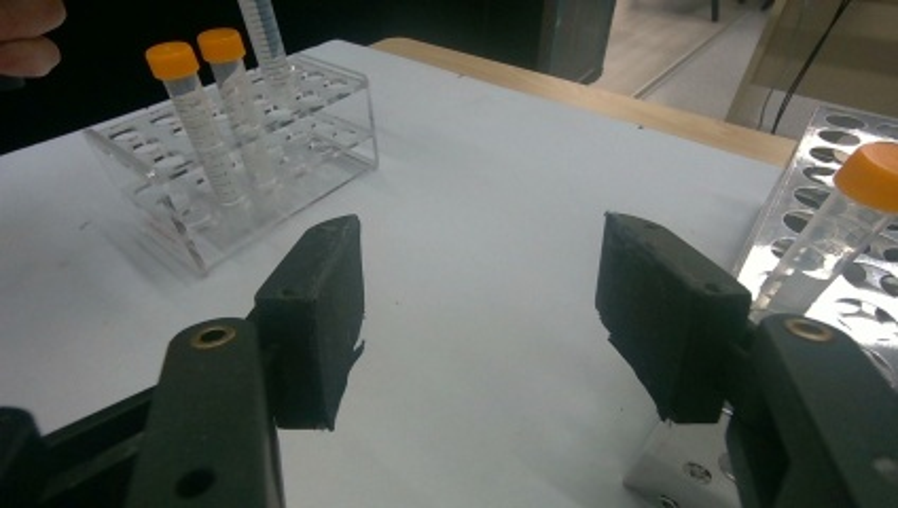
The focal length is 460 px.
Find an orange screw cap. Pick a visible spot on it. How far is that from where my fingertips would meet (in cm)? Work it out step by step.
Where the fingertips would meet: pixel (485, 280), depth ≈ 11.2 cm
Orange screw cap: pixel (223, 49), depth ≈ 23.4 cm
Forward = object depth - fingertip depth = 23.4 - 11.2 = 12.2 cm
Right of the fingertips ≈ -12.4 cm
Down from the fingertips ≈ -11.1 cm
Distance = √(forward² + right² + down²) = √(12.2² + (-12.4)² + (-11.1)²) = 20.6 cm
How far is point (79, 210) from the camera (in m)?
0.328
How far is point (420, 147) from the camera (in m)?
0.387
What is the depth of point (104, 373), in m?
0.228
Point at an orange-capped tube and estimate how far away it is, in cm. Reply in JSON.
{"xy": [856, 214], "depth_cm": 13.3}
